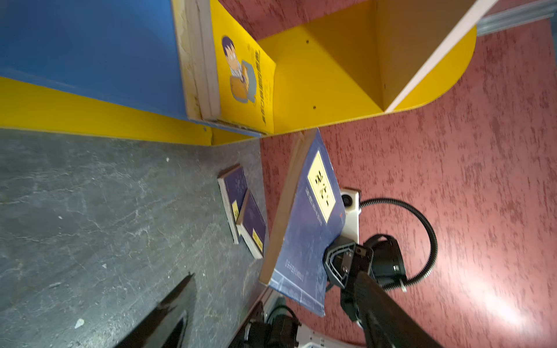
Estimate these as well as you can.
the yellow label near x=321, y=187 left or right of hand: right
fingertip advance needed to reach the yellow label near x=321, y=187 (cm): 11.2
